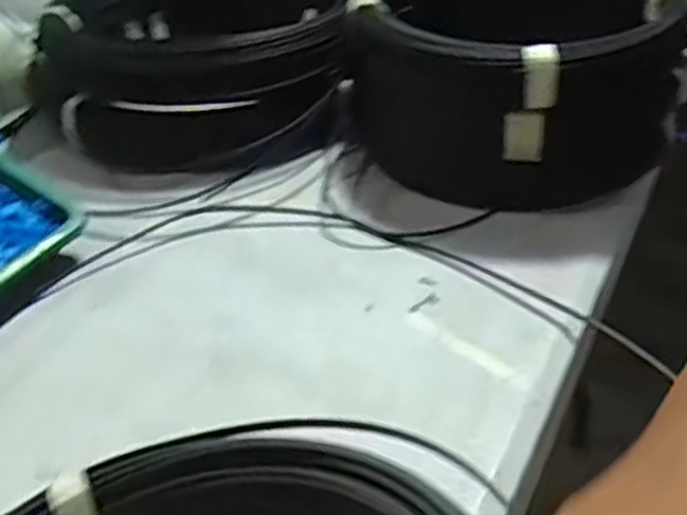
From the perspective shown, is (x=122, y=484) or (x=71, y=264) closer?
(x=122, y=484)

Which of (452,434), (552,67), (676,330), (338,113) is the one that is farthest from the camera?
(676,330)

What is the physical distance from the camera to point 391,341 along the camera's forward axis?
0.485 m

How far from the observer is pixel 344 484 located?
35.7 centimetres

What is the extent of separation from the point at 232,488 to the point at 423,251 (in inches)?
9.43

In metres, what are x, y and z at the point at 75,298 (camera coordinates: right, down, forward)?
(-0.175, 0.027, 0.539)

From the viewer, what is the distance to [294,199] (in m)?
0.607

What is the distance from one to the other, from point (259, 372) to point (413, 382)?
3.68 inches

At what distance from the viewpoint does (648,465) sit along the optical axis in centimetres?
25.6

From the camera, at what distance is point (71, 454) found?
442 millimetres

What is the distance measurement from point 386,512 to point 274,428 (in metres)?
0.069

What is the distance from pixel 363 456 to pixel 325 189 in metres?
0.269

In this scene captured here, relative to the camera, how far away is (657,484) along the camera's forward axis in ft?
0.808

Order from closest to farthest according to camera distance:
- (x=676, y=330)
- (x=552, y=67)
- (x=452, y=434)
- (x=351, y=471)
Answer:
(x=351, y=471) < (x=452, y=434) < (x=552, y=67) < (x=676, y=330)

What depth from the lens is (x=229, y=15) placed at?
0.861 meters

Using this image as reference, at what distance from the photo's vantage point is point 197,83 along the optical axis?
25.78 inches

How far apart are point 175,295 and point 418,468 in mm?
244

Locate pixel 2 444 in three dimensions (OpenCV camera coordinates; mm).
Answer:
(-181, 100, 444)

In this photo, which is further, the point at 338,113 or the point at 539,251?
the point at 338,113

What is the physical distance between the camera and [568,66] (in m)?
0.515

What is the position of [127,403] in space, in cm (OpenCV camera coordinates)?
(-12.4, 8.4, 47.1)

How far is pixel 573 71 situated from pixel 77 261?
0.376 metres

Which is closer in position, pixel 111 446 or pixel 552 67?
pixel 111 446
